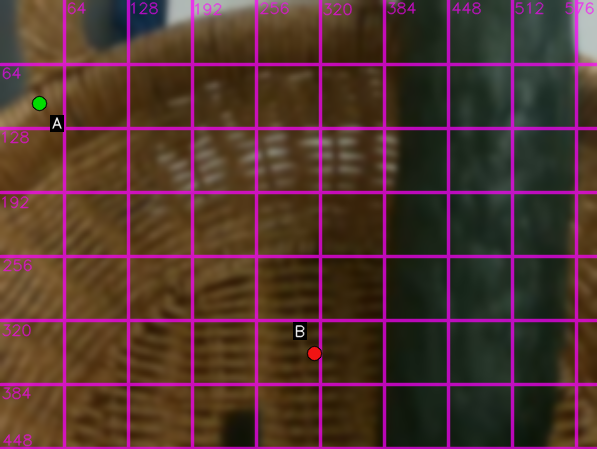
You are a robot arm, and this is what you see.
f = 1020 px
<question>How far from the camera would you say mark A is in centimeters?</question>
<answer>Depth: 28.9 cm.</answer>
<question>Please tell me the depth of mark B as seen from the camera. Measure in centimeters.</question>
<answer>31.7 cm or so.</answer>
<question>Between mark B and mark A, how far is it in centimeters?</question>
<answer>Roughly 11.2 cm.</answer>
